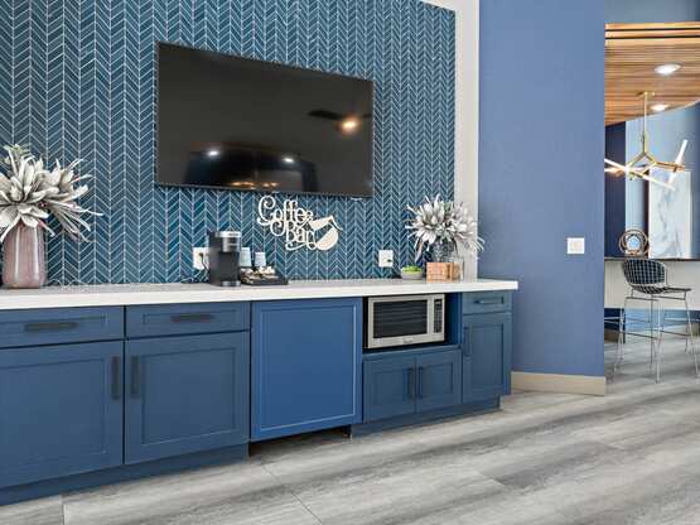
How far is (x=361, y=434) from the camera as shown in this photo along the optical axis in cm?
321

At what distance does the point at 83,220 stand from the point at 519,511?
2.54 meters

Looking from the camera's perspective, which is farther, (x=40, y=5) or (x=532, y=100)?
(x=532, y=100)

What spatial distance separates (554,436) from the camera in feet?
10.6

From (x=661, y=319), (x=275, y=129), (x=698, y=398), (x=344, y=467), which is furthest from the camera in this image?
(x=661, y=319)

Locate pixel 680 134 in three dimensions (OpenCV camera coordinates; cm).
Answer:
(449, -174, 764)

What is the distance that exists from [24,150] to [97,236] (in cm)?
54

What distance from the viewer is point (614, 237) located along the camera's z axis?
287 inches

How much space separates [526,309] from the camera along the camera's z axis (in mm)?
4279

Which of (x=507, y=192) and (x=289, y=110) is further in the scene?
(x=507, y=192)

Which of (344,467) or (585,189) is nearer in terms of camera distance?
(344,467)

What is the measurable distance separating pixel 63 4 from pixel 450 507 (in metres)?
3.09

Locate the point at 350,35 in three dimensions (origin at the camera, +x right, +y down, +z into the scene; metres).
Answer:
(0.00, -1.53, 3.79)

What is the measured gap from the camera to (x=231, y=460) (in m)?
2.82

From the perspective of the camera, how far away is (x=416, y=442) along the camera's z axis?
313cm

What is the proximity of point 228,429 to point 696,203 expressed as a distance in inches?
291

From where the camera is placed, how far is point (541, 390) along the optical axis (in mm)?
4271

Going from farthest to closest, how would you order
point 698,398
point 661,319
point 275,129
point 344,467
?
1. point 661,319
2. point 698,398
3. point 275,129
4. point 344,467

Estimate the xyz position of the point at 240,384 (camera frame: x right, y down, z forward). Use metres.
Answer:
(-0.54, 0.60, 2.77)

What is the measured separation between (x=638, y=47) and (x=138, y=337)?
422 cm

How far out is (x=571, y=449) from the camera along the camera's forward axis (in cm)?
301

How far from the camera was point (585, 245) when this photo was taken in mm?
4166

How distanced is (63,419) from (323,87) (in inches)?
93.9
